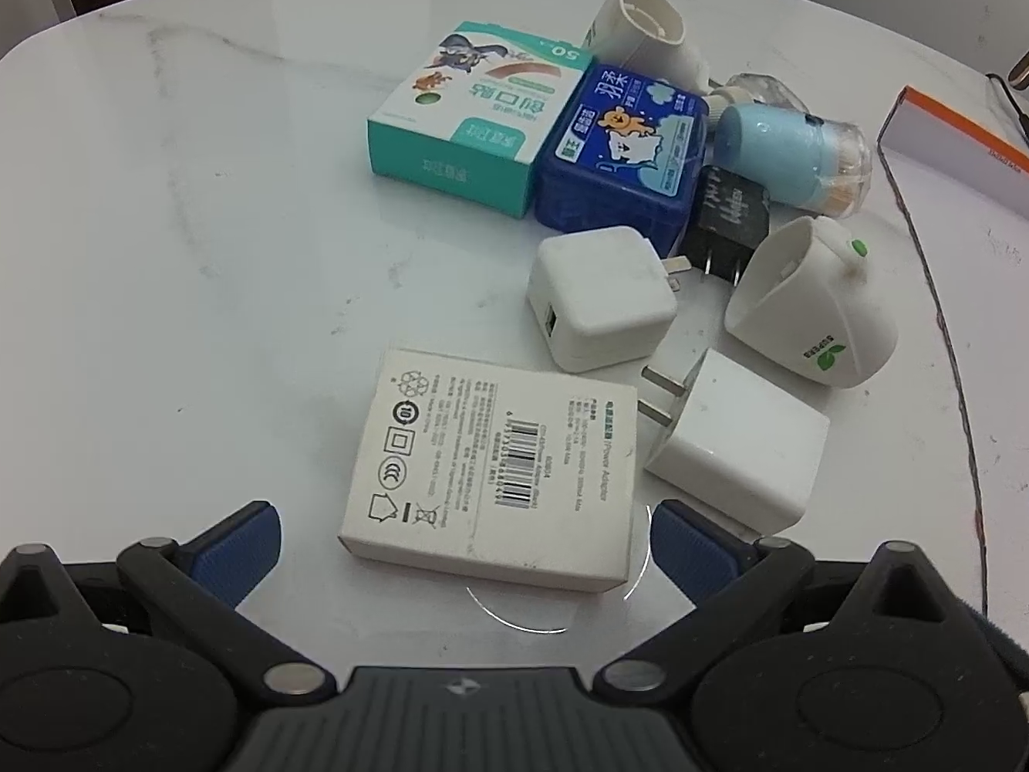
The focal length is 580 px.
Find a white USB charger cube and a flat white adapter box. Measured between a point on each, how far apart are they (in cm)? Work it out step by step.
White USB charger cube: pixel (598, 300), depth ≈ 17.8 cm
Flat white adapter box: pixel (494, 466), depth ≈ 15.3 cm
Offset across the image ≈ 5.9 cm
Depth offset = 17.8 - 15.3 = 2.5 cm
Distance = √(offset across the image² + depth offset²) = √(5.9² + 2.5²) = 6.4 cm
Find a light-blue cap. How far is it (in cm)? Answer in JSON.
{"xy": [791, 157], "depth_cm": 20.7}
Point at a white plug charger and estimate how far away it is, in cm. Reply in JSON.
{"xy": [740, 443], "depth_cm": 15.7}
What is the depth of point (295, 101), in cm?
26.0
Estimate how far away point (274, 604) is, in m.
0.156
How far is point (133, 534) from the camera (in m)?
0.162
